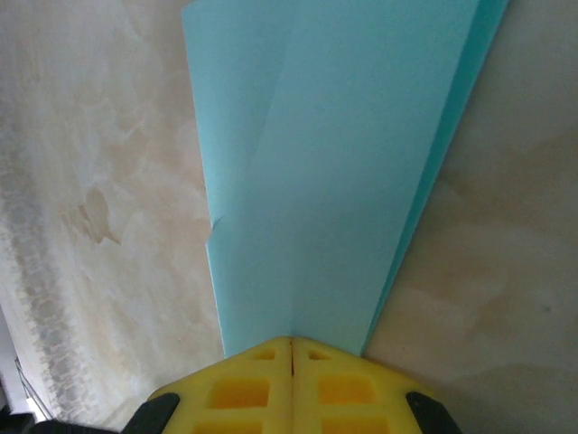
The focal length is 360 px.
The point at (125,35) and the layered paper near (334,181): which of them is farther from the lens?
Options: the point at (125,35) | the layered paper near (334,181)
the point at (125,35)
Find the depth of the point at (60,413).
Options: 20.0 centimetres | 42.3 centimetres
42.3 centimetres
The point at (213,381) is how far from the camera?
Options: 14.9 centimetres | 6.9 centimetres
6.9 centimetres
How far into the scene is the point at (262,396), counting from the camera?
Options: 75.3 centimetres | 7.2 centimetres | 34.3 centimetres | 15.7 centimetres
7.2 centimetres
